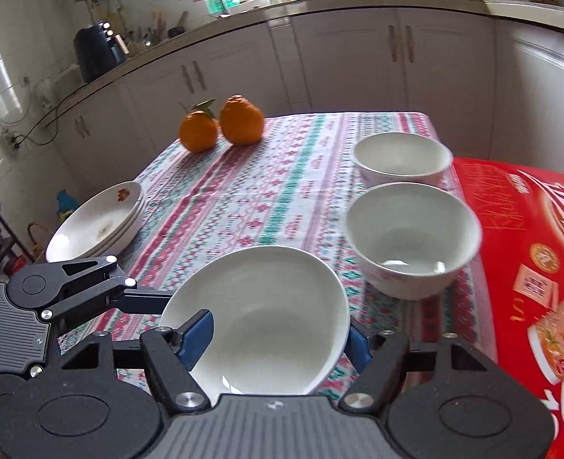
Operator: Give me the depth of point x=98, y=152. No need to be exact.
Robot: 1.44 m.
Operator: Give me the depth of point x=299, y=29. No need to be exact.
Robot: 0.86 m.
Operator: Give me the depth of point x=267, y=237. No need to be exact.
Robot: 0.30 m.
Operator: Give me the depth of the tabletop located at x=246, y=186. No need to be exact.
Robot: 0.39 m.
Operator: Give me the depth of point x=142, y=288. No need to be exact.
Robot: 0.17 m.
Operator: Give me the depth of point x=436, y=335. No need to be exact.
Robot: 0.18 m.
